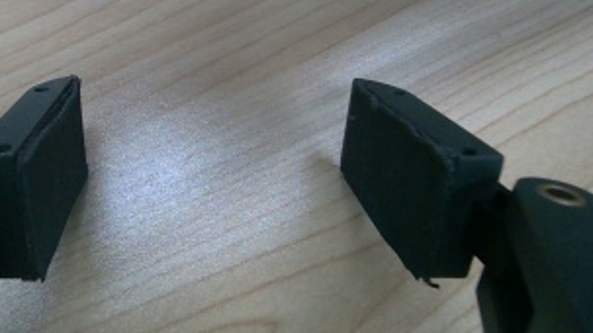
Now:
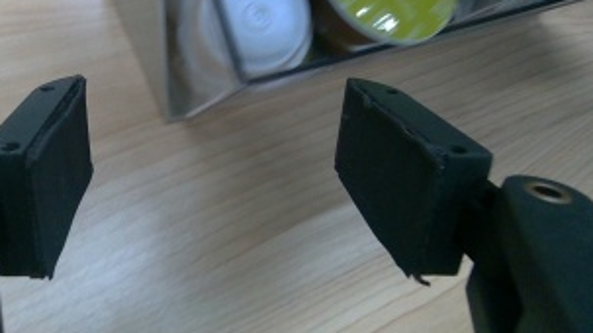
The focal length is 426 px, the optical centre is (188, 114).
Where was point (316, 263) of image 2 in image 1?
[441, 51]
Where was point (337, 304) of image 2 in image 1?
[479, 96]
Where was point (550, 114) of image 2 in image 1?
out of view
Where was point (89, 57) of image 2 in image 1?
out of view
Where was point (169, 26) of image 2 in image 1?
out of view
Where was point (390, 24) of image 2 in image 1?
out of view
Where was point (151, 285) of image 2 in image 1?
[222, 84]
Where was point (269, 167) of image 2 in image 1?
out of view
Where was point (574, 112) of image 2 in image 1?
out of view
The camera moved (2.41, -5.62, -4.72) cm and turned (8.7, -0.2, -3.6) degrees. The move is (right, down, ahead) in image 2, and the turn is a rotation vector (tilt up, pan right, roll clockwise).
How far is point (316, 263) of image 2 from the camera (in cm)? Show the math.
Match in image 1: (441, 51)
Lens distortion: small
Without the rotation = (441, 51) rotated by (-8.7, 0.2, 3.6) degrees = (442, 132)
Parallax in y = 132 − 263 = -131 px
Pixels from centre = 132 − 114 = 18 px
Depth = (focal length × move down − pixels from centre × move ahead) ÷ parallax = (426 × (-5.62) − 18 × (-4.72)) ÷ (-131) = (-2394.12 − (-84.96)) ÷ (-131) = -2309.16 ÷ (-131) = 17.6 cm
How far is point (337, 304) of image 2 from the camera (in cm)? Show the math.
Match in image 1: (479, 96)
Lens distortion: small
Without the rotation = (479, 96) rotated by (-8.7, 0.2, 3.6) degrees = (482, 180)
Parallax in x = 482 − 337 = 145 px
Pixels from centre = 482 − 188 = 294 px
Depth = (focal length × move right − pixels from centre × move ahead) ÷ parallax = (426 × 2.41 − 294 × (-4.72)) ÷ 145 = (1026.66 − (-1387.68)) ÷ 145 = 2414.34 ÷ 145 = 16.7 cm
